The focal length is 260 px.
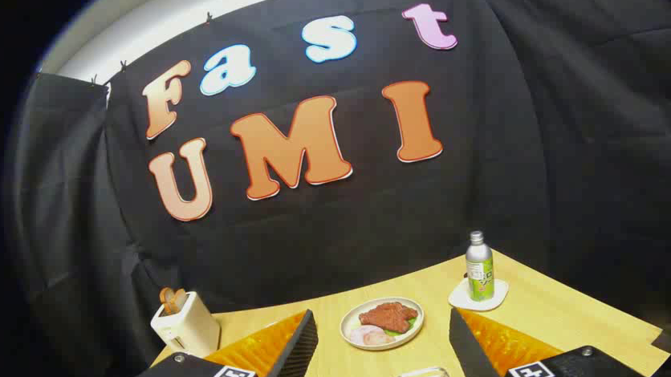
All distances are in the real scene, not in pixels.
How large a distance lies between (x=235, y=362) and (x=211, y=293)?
1.017m

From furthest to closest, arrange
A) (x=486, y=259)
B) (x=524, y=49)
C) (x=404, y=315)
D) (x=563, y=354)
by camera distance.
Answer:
1. (x=524, y=49)
2. (x=404, y=315)
3. (x=486, y=259)
4. (x=563, y=354)

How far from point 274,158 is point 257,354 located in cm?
80.0

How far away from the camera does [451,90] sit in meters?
0.807

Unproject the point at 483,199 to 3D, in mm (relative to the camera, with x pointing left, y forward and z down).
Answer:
(-520, 824, 38)

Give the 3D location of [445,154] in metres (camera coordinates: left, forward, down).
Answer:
(-0.362, 0.822, -0.137)

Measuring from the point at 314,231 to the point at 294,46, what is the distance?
2.484 feet

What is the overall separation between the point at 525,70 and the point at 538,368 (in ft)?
3.751

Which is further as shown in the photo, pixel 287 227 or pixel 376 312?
pixel 287 227

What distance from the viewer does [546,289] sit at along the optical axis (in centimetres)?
40.2

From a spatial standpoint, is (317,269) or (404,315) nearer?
(404,315)

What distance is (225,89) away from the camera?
0.846m

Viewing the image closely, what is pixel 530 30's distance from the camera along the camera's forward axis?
0.617 metres

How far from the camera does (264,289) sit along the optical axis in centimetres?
87.7

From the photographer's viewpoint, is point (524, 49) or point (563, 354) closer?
point (563, 354)

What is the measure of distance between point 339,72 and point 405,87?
234mm

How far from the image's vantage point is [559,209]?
0.734 metres

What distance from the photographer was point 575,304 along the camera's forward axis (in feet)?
1.014

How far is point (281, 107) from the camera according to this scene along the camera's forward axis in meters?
0.838

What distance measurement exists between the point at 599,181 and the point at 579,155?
0.134 meters

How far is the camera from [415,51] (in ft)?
2.639

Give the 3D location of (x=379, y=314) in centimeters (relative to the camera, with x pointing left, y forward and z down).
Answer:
(-8.9, 53.0, 32.7)

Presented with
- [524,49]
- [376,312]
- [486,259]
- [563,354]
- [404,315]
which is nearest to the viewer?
[563,354]
